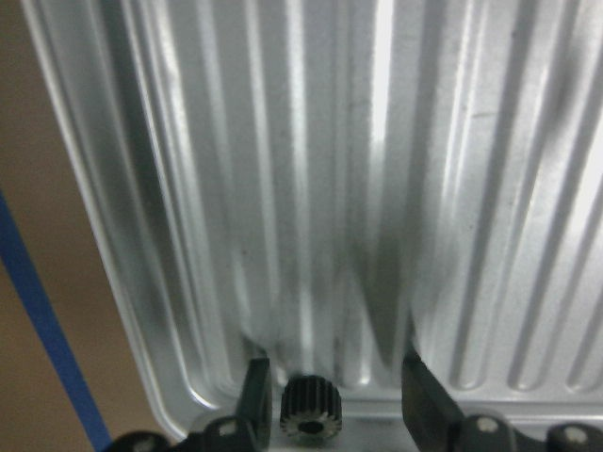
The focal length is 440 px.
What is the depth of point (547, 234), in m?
0.124
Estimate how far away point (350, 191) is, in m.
0.121
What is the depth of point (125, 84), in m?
0.108
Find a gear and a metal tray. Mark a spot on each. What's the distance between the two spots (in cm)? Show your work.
Gear: pixel (311, 405), depth: about 14.8 cm
Metal tray: pixel (306, 173), depth: about 11.9 cm
Offset across the image: about 7.5 cm
Depth offset = 14.8 - 11.9 = 2.9 cm
Straight-line distance = sqrt(offset across the image^2 + depth offset^2) = sqrt(7.5^2 + 2.9^2) = 8.0 cm
